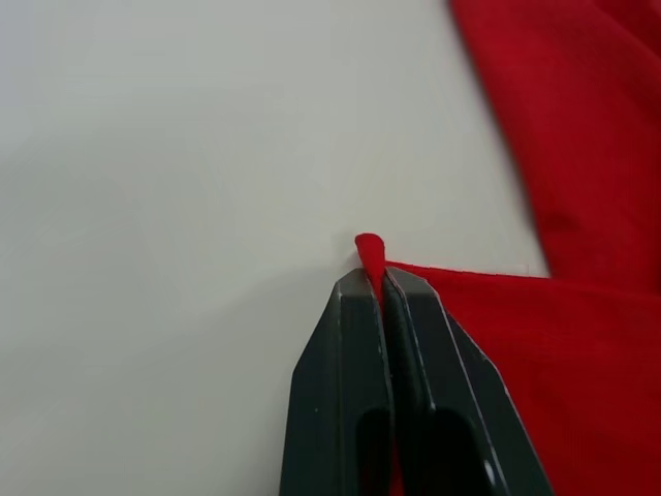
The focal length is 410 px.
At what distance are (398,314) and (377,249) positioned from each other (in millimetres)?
39

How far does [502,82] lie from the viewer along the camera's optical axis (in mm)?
141

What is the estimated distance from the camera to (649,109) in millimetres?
127

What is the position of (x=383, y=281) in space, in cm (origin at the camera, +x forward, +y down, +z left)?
(8.3, 0.7, -1.1)

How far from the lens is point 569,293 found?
3.88 inches

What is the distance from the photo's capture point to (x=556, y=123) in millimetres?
127

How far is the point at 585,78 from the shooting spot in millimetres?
136

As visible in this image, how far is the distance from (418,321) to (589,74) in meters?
0.123

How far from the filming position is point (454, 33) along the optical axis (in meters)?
0.155

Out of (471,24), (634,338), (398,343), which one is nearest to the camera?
(398,343)

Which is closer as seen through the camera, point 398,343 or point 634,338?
point 398,343

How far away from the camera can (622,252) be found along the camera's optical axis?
0.106 meters

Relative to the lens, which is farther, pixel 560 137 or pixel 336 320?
pixel 560 137

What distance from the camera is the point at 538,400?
90mm

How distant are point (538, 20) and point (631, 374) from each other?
0.130 meters

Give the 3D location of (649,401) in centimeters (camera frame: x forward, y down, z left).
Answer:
(8.8, 3.4, -7.0)

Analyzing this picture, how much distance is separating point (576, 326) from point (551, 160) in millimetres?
51

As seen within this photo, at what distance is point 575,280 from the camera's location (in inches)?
4.05

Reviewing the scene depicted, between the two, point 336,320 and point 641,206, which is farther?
point 641,206

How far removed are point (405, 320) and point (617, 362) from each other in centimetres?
6.0

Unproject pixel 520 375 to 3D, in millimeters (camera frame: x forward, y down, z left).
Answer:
(91, 29, -43)

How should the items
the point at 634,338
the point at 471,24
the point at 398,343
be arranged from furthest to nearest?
the point at 471,24
the point at 634,338
the point at 398,343
